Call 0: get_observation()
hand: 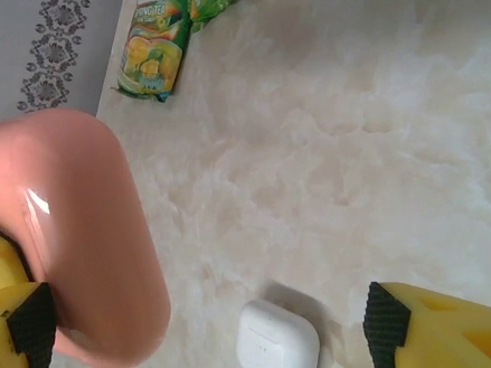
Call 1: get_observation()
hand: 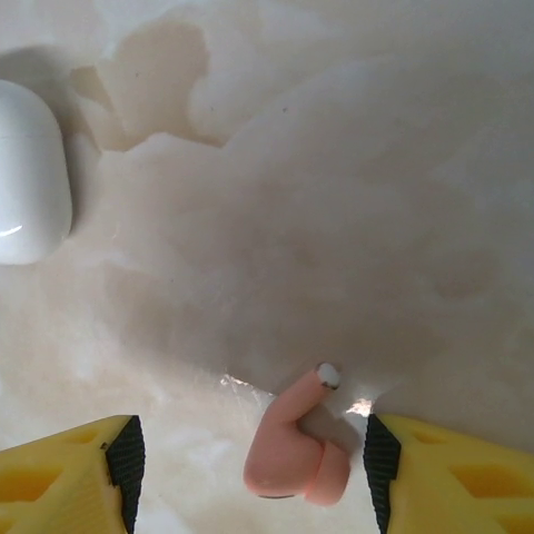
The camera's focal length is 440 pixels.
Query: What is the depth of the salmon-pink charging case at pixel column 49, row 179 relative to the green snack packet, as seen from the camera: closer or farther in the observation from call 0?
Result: Closer
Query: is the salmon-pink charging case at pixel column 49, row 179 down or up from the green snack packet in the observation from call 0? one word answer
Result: Down
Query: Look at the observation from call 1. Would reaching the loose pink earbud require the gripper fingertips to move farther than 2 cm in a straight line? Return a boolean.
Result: False
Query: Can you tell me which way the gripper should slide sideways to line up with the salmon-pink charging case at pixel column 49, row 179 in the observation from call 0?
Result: Left
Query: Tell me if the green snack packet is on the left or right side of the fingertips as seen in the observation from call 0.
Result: Left
